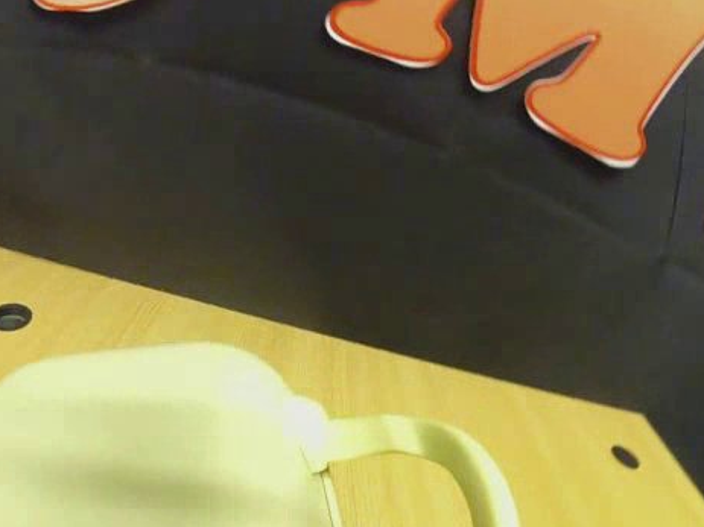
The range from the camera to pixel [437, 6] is 387 mm.
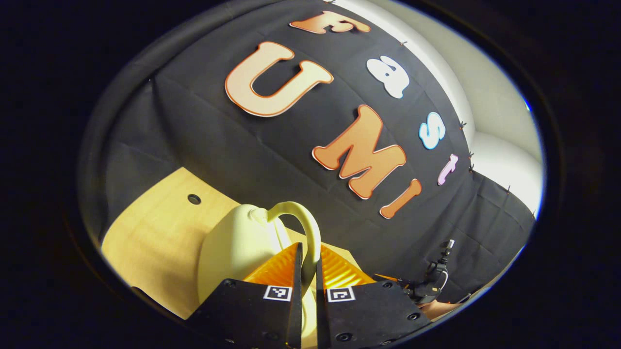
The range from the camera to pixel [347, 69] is 432 mm.
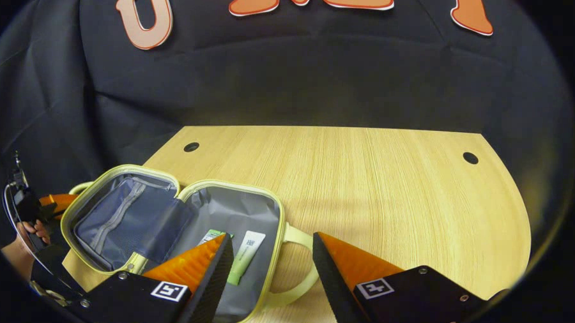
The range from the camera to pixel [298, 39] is 380 mm.
